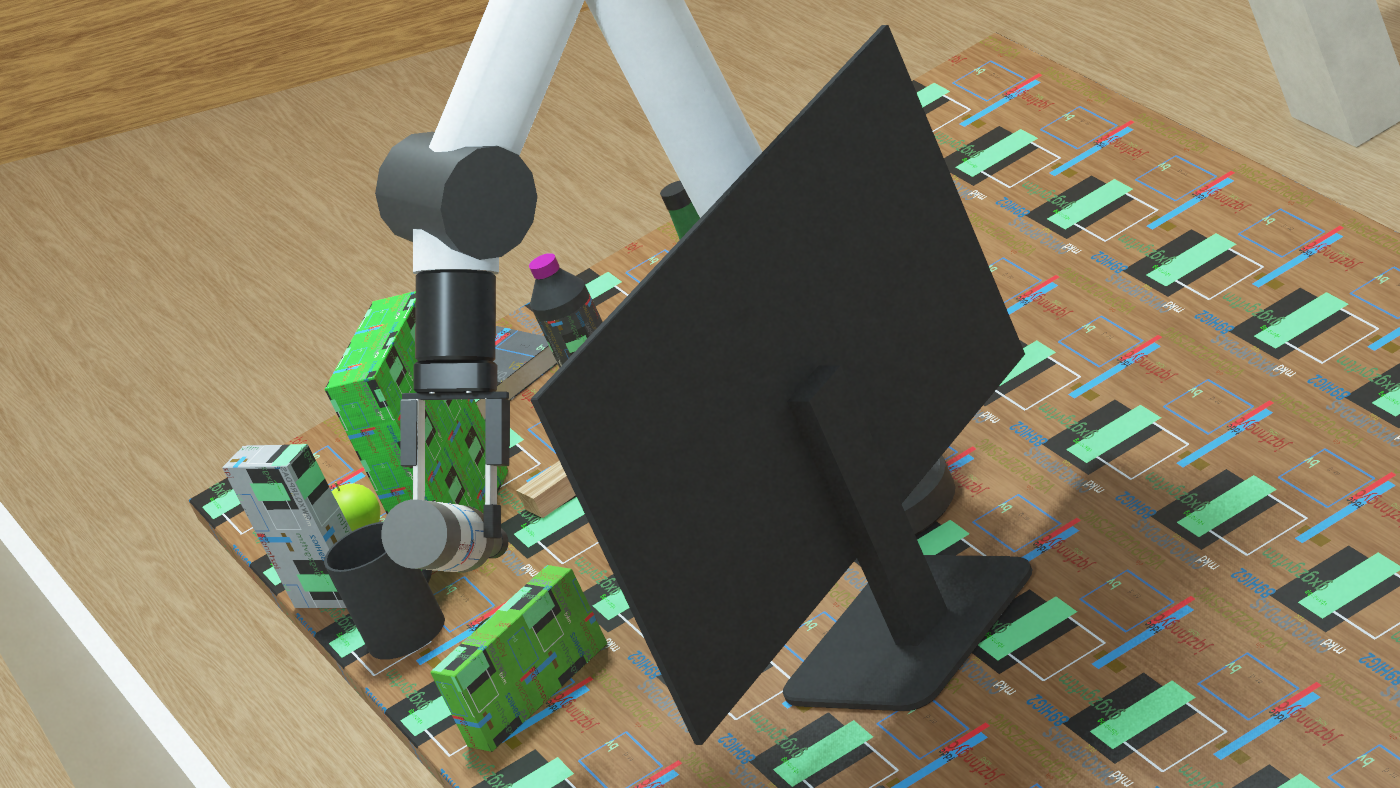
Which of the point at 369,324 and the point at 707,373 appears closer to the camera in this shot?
the point at 707,373

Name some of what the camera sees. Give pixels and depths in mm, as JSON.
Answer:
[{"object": "bottle", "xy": [439, 537], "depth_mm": 3893}, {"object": "mug", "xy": [383, 595], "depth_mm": 4401}]

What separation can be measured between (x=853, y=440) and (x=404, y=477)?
684 mm

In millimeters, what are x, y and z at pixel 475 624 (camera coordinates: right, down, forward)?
(-221, 227, 4430)

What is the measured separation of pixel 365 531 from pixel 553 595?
0.294 meters

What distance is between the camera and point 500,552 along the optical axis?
13.469 ft

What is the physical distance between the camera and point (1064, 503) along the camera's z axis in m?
4.186

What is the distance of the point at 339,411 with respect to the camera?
4.483 metres

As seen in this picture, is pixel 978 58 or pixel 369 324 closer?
pixel 369 324

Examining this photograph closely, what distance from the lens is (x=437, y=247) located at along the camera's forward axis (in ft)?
13.092

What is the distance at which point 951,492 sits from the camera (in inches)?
167.98

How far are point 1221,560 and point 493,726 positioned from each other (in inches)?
27.87

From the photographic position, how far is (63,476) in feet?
24.433

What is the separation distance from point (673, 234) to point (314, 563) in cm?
69.2

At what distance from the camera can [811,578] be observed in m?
3.976

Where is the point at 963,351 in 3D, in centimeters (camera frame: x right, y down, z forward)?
(24.3, -3.9, 415.4)

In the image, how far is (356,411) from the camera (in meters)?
4.478
